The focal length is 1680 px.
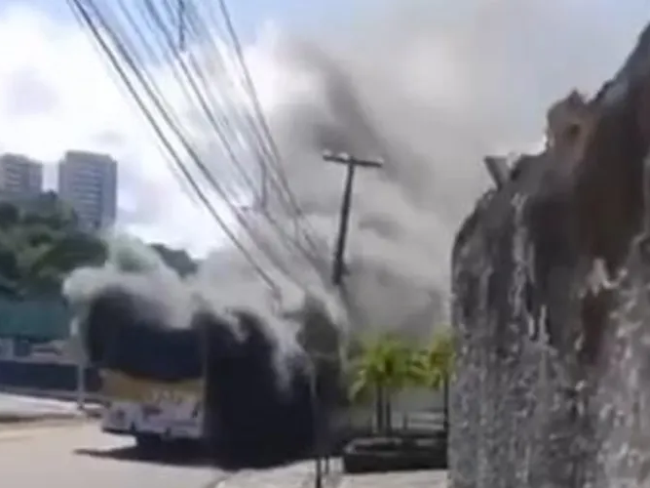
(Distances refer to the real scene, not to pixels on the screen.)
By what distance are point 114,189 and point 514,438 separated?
152 ft

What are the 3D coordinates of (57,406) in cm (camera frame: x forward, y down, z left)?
(4834, 469, 771)

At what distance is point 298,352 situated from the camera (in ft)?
85.7

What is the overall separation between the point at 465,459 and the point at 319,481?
13.6m

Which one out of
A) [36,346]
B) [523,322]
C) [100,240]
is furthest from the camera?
[36,346]

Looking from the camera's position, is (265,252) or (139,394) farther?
(265,252)

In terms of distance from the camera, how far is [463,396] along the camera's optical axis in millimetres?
8097

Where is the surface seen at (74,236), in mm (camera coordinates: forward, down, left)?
(59550, -260, 8911)

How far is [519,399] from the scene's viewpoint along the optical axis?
5531mm

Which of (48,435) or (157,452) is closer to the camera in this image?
(157,452)

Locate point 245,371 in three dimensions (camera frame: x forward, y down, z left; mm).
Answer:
(25619, 1946, 1223)

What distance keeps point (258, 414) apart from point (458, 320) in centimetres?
1843

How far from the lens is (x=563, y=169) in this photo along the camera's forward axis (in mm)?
4011

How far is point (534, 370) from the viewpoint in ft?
16.5

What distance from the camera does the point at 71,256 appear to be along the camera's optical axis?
198 ft

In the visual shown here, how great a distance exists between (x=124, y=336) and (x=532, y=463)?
20.7m

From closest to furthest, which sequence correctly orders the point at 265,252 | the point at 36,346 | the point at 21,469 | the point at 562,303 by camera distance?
the point at 562,303 < the point at 21,469 < the point at 265,252 < the point at 36,346

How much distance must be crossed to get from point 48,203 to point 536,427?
62.8m

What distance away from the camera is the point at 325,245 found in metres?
36.2

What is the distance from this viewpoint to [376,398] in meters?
28.6

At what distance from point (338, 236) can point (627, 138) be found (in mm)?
30524

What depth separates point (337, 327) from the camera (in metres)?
29.0

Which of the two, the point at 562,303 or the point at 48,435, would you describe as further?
the point at 48,435
